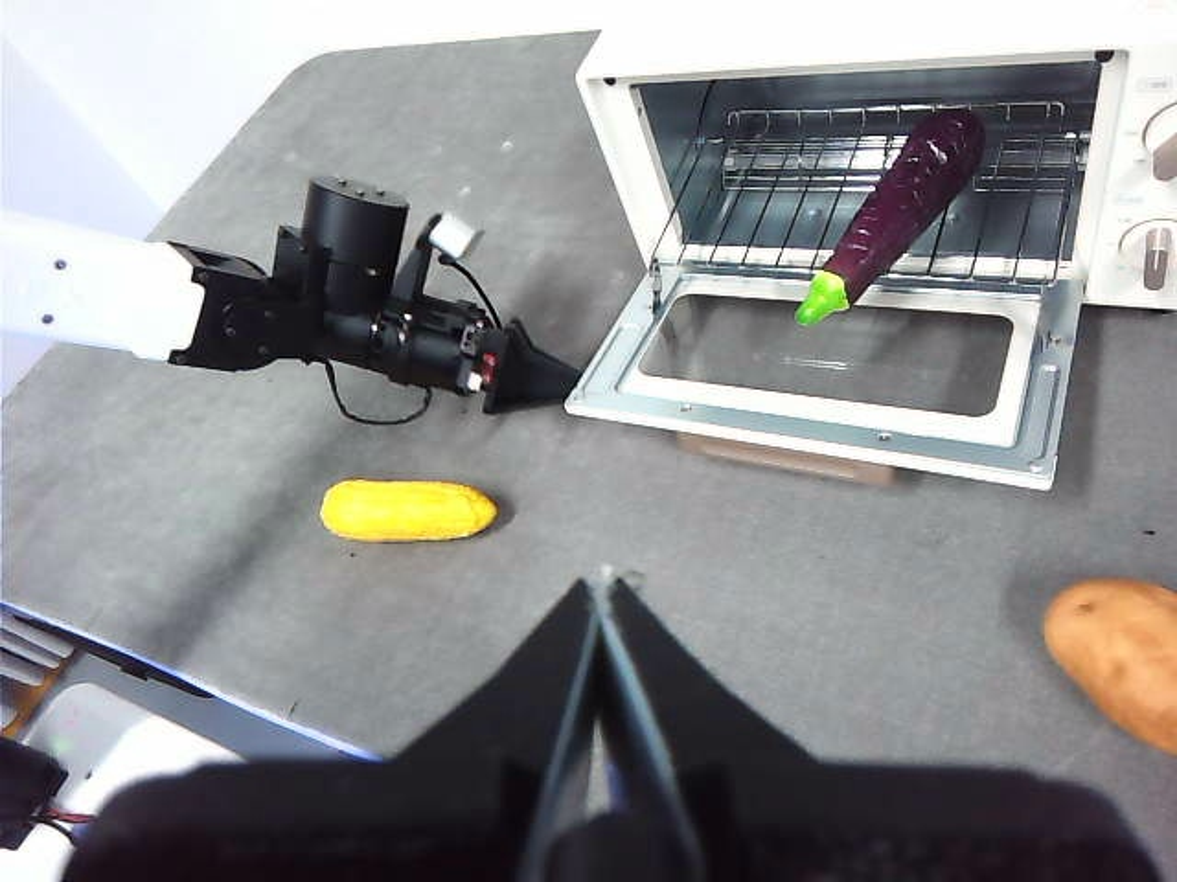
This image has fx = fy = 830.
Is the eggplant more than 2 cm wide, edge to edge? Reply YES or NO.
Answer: YES
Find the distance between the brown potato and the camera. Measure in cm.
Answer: About 37.1 cm
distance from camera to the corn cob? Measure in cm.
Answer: About 56.5 cm
